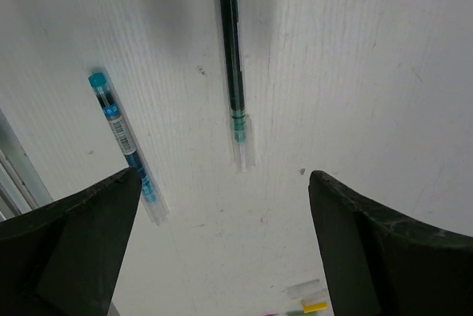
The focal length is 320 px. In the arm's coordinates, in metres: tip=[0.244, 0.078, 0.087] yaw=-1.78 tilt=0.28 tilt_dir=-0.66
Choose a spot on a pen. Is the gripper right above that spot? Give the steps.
Pen: at (154, 203)
Where the gripper would land: (212, 97)
Gap right in the picture ≈ -0.053 m
Gap up in the picture ≈ -0.093 m
Picture right, in the arm's axes = (cos(yaw), sin(yaw)) = (cos(-1.78), sin(-1.78)) = (-0.208, -0.978)
Picture up, in the arm's axes = (-sin(yaw), cos(yaw)) = (0.978, -0.208)
Move = gap right × picture right + gap up × picture up = -0.053 × (-0.208, -0.978) + (-0.093) × (0.978, -0.208) = (-0.080, 0.071) m
Goal = tip + move = (0.244, 0.078) + (-0.080, 0.071) = (0.164, 0.149) m
Distance to move = √((-0.080)² + 0.071²) = 0.107 m
Lined up (within 0.02 m)? 0.107 ≥ 0.02, so no
